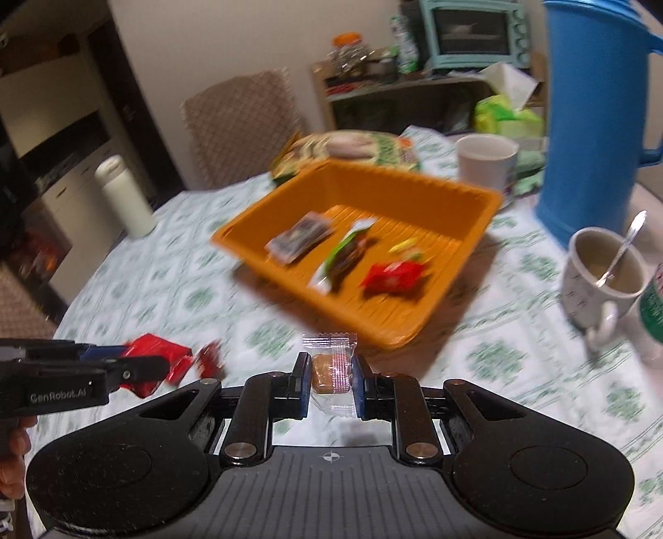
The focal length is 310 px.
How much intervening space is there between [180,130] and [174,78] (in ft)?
0.86

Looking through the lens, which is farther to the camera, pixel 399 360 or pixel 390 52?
pixel 390 52

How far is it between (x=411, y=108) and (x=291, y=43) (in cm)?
60.7

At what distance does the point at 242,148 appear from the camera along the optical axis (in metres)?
1.08

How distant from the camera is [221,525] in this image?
3.6 cm

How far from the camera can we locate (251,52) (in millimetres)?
1002

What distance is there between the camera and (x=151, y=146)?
8.338 ft

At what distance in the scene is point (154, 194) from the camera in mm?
2844

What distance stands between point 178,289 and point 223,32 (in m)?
1.20

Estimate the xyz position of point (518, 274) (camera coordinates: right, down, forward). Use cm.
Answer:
(19.9, -1.3, 28.6)

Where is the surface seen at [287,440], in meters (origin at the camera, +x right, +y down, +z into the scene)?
(-0.035, 0.127, 0.232)

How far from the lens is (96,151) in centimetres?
201.5

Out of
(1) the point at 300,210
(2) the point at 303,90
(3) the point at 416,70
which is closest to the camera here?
(1) the point at 300,210

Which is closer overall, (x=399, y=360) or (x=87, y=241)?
(x=399, y=360)

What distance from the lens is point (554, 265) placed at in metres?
0.28

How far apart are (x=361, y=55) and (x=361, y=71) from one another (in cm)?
6.6

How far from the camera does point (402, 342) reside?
0.657ft

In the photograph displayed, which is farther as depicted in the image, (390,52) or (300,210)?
(390,52)

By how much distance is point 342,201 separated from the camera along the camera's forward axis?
1.459ft

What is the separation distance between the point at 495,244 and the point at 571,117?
178 millimetres

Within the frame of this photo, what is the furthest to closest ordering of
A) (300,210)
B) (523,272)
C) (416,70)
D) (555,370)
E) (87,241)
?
(87,241), (416,70), (300,210), (523,272), (555,370)

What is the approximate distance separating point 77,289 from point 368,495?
251.0cm

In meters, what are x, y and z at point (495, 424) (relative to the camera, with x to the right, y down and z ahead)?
(0.039, 0.033, 0.061)
